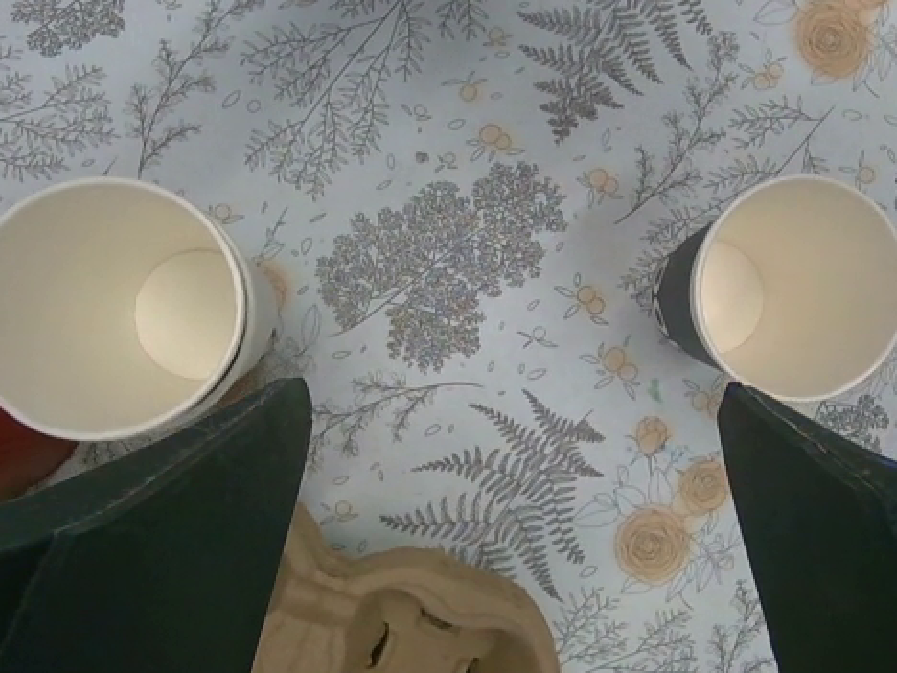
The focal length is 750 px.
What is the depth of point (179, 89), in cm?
37.0
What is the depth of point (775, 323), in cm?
38.3
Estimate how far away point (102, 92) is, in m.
0.366
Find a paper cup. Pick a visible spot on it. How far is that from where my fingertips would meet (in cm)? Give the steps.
Where the fingertips would meet: at (514, 401), depth ≈ 14.9 cm
Paper cup: at (786, 294), depth ≈ 37.6 cm
Forward = object depth - fingertip depth = 37.6 - 14.9 = 22.7 cm
Right of the fingertips ≈ 13.4 cm
Down from the fingertips ≈ -2.6 cm
Distance = √(forward² + right² + down²) = √(22.7² + 13.4² + (-2.6)²) = 26.5 cm
